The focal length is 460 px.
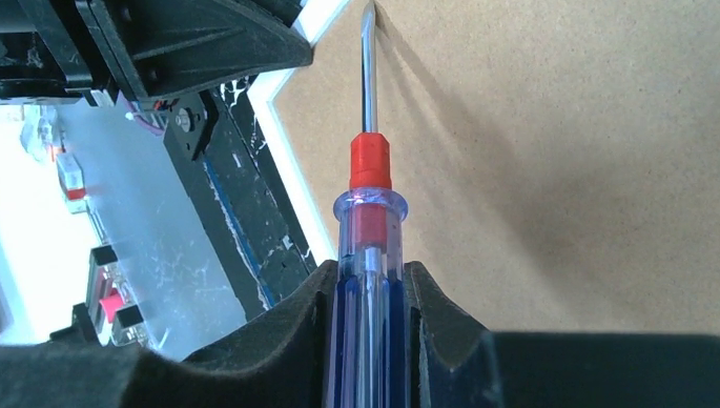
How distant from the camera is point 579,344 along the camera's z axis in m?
0.033

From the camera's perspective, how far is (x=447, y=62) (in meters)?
0.174

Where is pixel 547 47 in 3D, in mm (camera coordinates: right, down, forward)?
(60, -50, 143)

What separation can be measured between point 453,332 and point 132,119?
49.4cm

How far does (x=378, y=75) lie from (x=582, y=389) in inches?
7.36

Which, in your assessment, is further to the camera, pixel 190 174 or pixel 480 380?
pixel 190 174

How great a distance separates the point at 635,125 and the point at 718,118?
0.021 m

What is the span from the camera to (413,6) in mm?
180

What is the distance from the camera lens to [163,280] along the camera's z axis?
0.575 meters

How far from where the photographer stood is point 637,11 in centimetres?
12.1

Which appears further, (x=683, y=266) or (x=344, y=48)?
(x=344, y=48)

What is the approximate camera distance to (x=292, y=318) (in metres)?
0.094

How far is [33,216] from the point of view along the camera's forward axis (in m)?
1.947

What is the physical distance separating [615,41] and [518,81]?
3.3 centimetres

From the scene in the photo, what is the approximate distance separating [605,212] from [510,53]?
0.062 meters

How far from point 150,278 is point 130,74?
47.7cm

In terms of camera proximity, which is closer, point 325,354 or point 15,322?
point 325,354

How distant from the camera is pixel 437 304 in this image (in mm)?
99

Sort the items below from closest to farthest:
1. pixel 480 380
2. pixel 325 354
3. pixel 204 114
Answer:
pixel 480 380 → pixel 325 354 → pixel 204 114

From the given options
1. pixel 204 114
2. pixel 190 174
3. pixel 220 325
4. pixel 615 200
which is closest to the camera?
pixel 615 200

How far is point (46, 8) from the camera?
0.582ft

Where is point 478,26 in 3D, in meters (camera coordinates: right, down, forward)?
(0.042, -0.063, 0.160)

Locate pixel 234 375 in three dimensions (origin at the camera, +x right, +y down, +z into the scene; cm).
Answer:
(-1.3, 1.8, 4.8)
